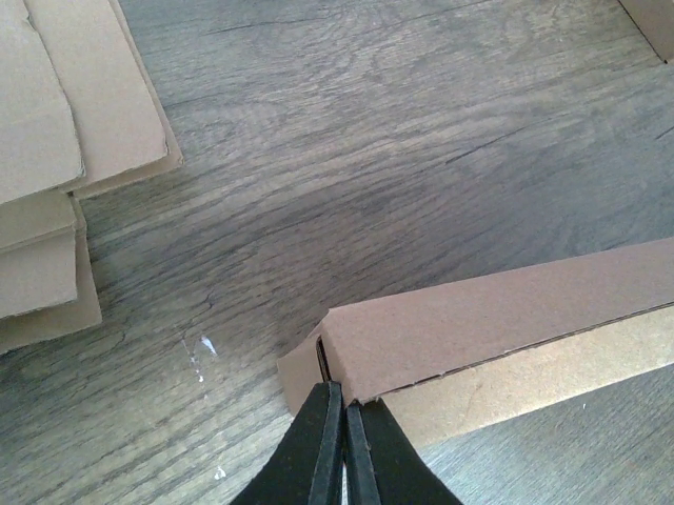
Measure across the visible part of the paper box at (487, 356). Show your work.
Actual size: about 4.0 cm
Opposite edges: (470, 278), (501, 419)
Size in the image = sqrt((501 - 470)^2 + (419 - 278)^2) = 144 px
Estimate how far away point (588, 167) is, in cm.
30.6
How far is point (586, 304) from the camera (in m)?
0.115
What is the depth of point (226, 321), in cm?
22.2
